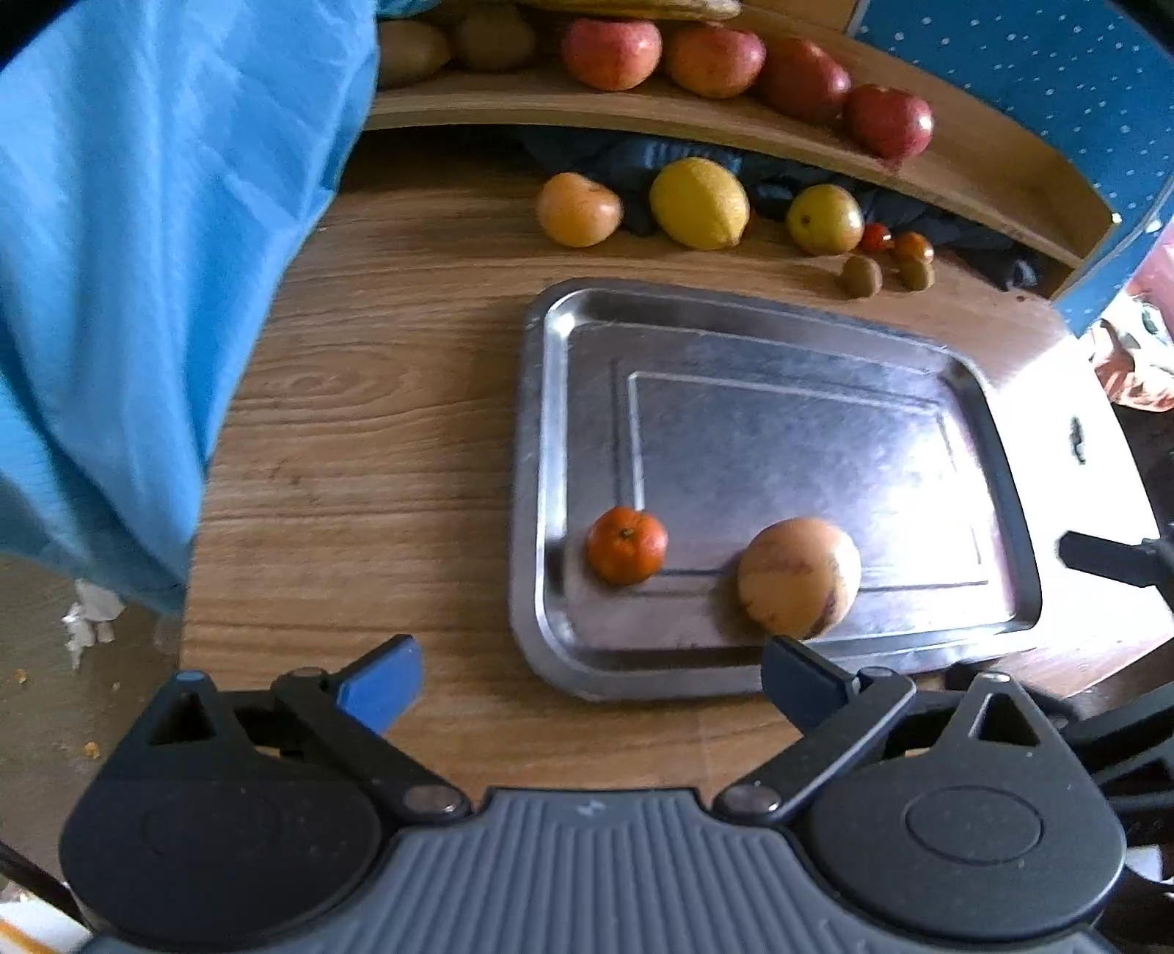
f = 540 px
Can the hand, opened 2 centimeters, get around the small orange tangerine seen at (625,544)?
no
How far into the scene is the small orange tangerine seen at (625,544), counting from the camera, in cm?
Close to 20.2 centimeters.
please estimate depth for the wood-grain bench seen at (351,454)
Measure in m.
Approximately 0.224 meters.
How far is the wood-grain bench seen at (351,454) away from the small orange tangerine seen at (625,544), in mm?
My estimate is 127 millimeters.
